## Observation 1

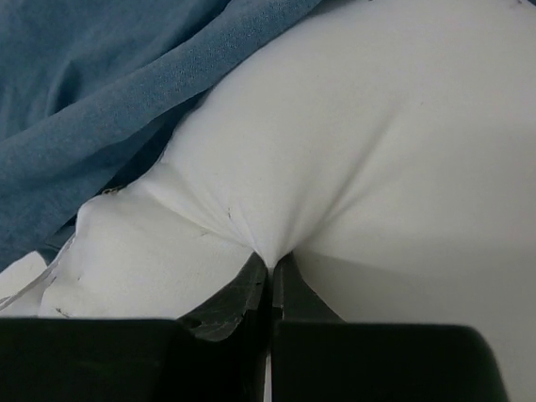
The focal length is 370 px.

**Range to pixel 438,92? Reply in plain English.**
Measured from the camera, pixel 438,92 is 6.4 inches away.

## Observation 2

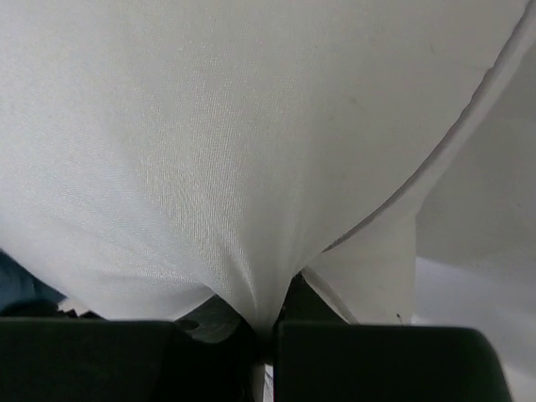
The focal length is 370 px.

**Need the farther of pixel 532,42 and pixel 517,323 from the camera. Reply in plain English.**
Of the two, pixel 532,42 and pixel 517,323, the farther is pixel 517,323.

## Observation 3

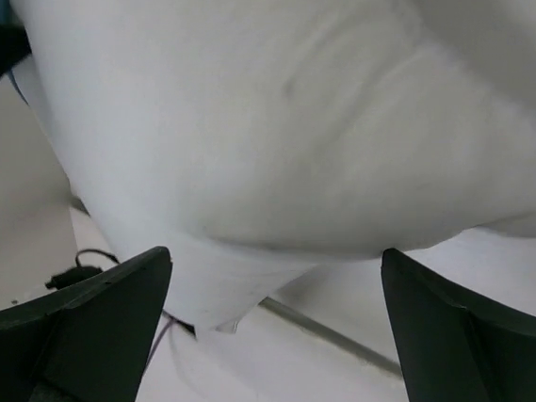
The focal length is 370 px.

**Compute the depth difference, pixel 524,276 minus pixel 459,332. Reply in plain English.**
The depth of pixel 524,276 exceeds that of pixel 459,332 by 6.5 inches.

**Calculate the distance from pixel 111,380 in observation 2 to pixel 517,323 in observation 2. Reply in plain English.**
The distance of pixel 111,380 in observation 2 from pixel 517,323 in observation 2 is about 9.6 inches.

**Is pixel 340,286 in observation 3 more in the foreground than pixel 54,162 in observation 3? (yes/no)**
yes

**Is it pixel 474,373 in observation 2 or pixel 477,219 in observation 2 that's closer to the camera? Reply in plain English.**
Between pixel 474,373 in observation 2 and pixel 477,219 in observation 2, the one closer to the camera is pixel 474,373 in observation 2.

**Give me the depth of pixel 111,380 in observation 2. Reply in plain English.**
The z-distance from the camera to pixel 111,380 in observation 2 is 1.2 inches.

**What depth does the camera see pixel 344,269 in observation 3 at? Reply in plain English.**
The camera depth at pixel 344,269 in observation 3 is 13.8 inches.

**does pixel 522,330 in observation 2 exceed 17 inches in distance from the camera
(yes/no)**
no

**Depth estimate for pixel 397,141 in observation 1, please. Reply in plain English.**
From where the picture was taken, pixel 397,141 in observation 1 is about 6.4 inches away.

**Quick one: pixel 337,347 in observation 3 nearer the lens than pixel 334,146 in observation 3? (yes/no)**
no

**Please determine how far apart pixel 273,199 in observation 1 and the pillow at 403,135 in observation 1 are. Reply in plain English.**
The 3D distance between pixel 273,199 in observation 1 and the pillow at 403,135 in observation 1 comes to 2.5 inches.

